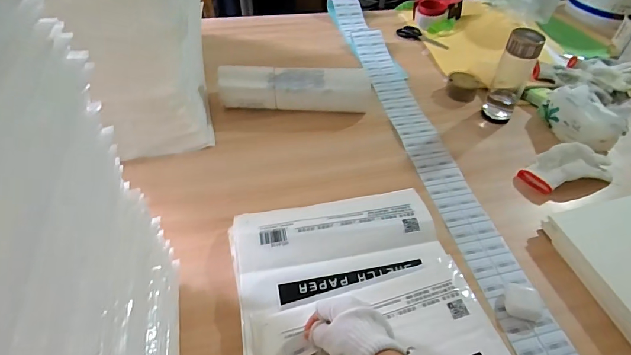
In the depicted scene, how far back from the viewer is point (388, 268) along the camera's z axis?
563 millimetres

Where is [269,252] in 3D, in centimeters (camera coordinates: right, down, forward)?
(-6.3, 10.4, 56.3)

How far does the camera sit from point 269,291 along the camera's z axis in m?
0.53

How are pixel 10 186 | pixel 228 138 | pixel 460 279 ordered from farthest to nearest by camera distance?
pixel 228 138, pixel 460 279, pixel 10 186

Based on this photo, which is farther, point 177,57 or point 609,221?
point 609,221

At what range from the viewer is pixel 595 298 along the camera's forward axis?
54.7cm

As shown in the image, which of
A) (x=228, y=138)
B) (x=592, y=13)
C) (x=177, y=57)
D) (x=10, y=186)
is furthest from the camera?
(x=592, y=13)

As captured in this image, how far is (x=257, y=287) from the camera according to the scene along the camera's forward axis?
1.745 ft

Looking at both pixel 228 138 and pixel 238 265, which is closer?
pixel 238 265

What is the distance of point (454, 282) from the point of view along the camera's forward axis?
0.53 m

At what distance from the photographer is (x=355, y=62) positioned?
3.210 ft

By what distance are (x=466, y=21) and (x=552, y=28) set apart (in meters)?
0.33

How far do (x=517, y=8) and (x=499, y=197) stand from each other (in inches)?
24.88

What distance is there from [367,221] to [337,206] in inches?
2.22

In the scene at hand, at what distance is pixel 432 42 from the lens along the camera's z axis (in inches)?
41.15

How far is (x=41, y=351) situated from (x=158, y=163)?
1.699 ft

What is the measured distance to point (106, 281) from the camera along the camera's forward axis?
301mm

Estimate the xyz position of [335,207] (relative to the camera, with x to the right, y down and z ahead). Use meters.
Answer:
(0.032, 0.047, 0.622)

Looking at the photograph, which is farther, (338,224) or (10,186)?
(338,224)

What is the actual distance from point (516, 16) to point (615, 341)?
0.83 meters

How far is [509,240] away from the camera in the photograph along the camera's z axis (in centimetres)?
63.8

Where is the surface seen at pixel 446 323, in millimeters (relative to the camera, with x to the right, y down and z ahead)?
(168, 185, 495)

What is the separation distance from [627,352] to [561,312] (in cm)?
8.8
